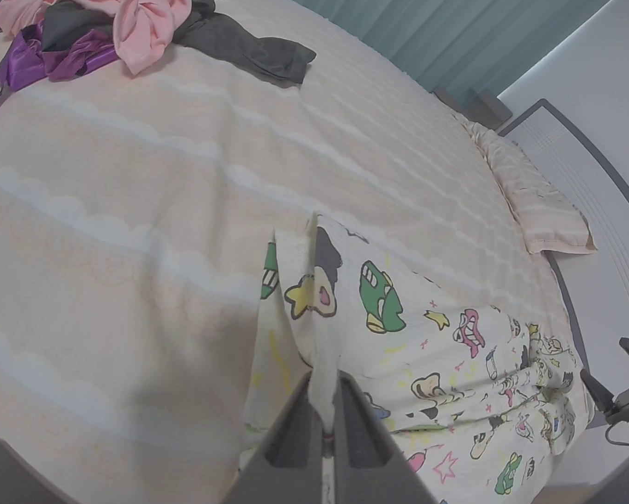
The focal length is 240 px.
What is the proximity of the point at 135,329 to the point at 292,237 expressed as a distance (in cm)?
9.9

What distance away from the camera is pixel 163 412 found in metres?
0.08

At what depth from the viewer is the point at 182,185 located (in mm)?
135

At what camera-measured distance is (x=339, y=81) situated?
0.36m

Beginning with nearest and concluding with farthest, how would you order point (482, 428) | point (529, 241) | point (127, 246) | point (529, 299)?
point (127, 246)
point (482, 428)
point (529, 299)
point (529, 241)

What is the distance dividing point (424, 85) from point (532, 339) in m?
1.59

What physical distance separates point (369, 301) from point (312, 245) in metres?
0.05

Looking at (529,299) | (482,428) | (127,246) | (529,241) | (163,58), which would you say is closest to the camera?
(127,246)

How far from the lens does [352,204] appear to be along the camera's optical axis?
8.10 inches

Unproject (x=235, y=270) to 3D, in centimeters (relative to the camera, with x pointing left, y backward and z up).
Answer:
(4.4, -13.0, -1.0)

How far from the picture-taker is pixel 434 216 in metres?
0.28

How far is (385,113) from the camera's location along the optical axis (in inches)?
15.11

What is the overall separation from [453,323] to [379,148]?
228mm

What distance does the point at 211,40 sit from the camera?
0.21 meters

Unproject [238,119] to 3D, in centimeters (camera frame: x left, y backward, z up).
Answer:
(6.6, -18.7, 11.4)

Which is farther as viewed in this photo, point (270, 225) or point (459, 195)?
point (459, 195)

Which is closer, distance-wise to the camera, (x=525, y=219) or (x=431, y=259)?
(x=431, y=259)

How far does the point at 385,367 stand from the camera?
123mm

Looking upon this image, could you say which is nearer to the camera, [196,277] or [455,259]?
[196,277]

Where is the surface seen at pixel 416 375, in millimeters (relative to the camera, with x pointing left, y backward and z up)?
(-62, -130, -76)

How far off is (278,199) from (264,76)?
0.18 meters

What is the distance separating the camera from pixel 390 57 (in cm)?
108.7

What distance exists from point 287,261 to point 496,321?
0.23 meters
